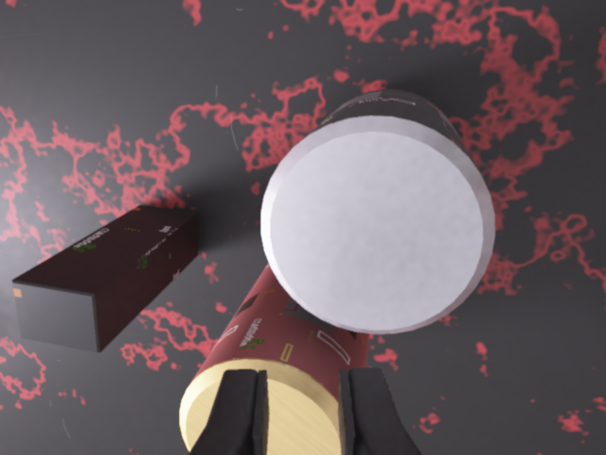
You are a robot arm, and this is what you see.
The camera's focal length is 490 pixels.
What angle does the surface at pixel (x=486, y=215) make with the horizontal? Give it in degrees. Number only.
44

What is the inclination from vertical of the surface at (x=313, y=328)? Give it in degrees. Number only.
0

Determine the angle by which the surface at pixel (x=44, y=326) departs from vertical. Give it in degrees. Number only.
90

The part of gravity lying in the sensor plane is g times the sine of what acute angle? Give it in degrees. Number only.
23

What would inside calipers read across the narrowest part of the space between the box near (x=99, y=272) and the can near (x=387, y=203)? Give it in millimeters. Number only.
75

